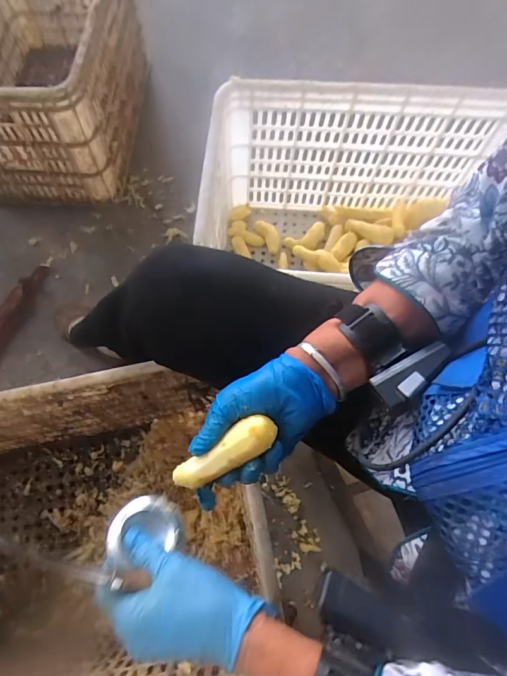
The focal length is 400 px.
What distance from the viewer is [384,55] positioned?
4.081ft

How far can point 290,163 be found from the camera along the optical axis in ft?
2.673

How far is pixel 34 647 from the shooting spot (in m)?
0.544

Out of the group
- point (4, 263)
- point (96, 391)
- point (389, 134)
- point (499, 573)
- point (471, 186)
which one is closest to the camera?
point (499, 573)

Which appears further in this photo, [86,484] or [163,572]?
[86,484]

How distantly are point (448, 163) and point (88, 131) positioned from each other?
66.9 centimetres

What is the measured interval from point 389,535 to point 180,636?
1.608ft

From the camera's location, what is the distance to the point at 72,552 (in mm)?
632

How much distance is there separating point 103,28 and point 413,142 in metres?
0.601

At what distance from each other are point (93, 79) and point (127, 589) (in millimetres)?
826

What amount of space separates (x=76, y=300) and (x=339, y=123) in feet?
1.953

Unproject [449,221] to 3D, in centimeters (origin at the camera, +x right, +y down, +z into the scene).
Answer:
(15.8, -9.4, 34.7)

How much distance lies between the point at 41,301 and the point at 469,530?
839 mm

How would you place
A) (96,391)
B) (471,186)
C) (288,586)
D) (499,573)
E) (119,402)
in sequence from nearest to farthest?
(499,573)
(471,186)
(96,391)
(119,402)
(288,586)

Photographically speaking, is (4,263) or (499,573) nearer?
(499,573)

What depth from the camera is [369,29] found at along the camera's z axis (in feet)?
4.070

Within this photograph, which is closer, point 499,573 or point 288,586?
point 499,573

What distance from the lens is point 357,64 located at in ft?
4.075

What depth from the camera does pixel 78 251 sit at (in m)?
0.837

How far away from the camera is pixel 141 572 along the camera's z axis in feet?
0.955

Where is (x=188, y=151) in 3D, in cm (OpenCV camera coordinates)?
(-15.5, -42.9, 94.0)

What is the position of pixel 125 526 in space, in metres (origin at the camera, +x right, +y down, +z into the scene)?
(-0.110, 0.161, 0.326)

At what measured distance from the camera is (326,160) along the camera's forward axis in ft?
2.644
